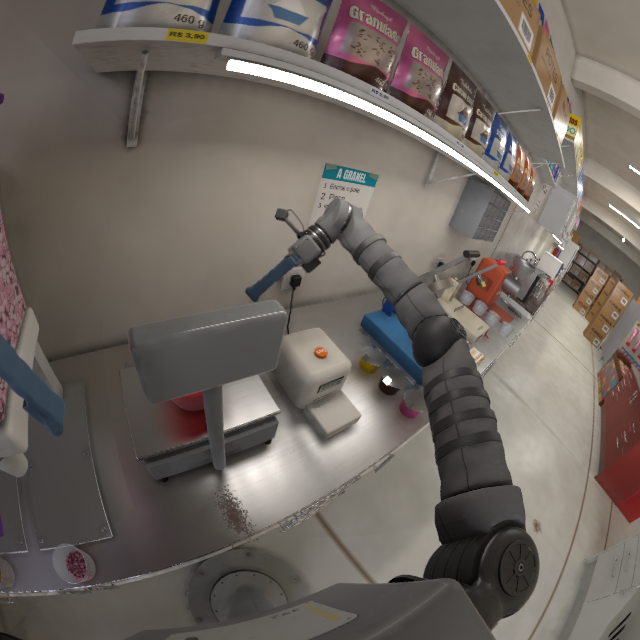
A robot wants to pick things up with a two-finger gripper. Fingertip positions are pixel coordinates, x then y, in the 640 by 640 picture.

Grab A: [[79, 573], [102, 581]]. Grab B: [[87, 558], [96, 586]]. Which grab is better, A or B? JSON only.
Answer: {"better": "A", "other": "finger_hits_object"}

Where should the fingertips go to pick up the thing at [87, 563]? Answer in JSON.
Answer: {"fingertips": [[89, 585], [90, 546]]}

